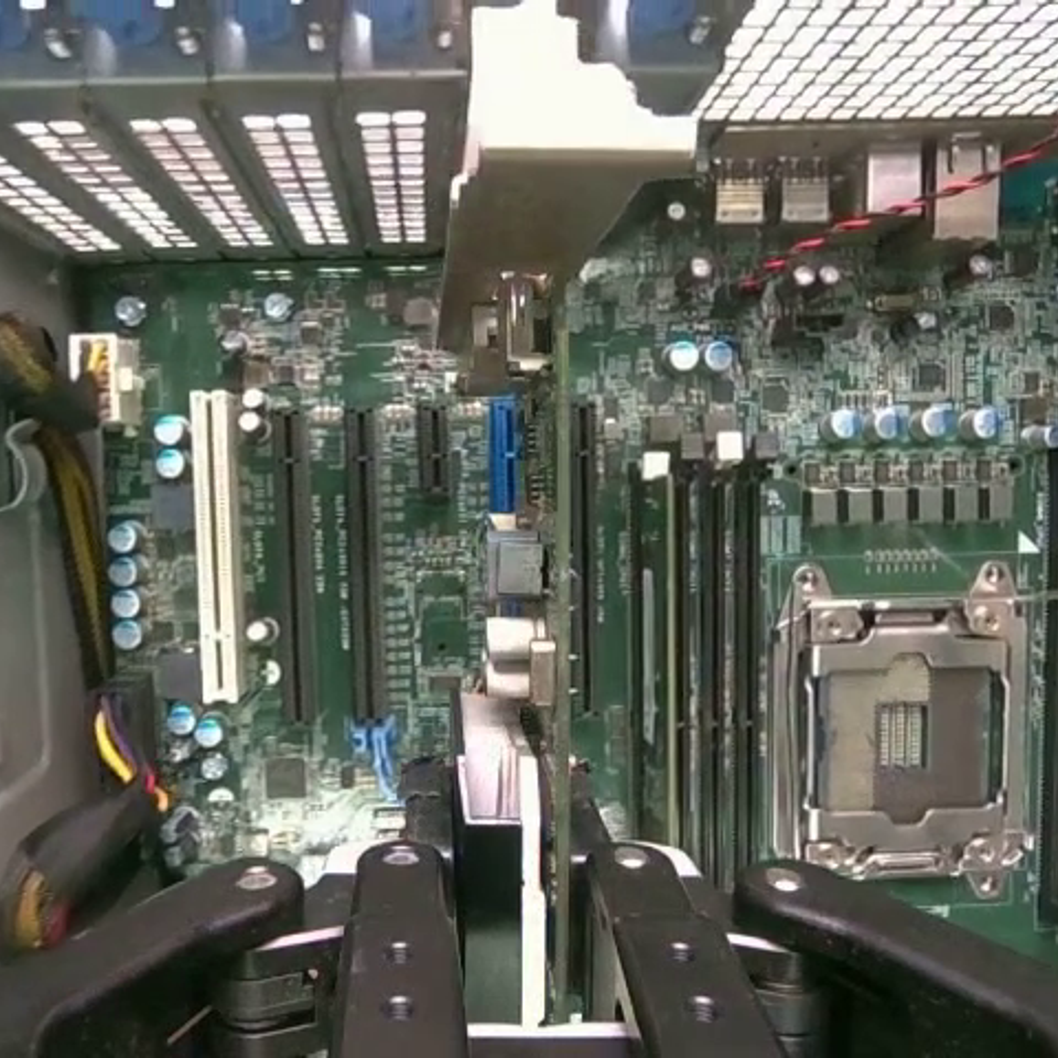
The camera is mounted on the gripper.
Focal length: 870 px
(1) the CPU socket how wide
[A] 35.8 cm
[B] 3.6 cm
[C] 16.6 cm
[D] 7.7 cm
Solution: D
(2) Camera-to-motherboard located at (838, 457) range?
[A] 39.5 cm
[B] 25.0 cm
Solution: B
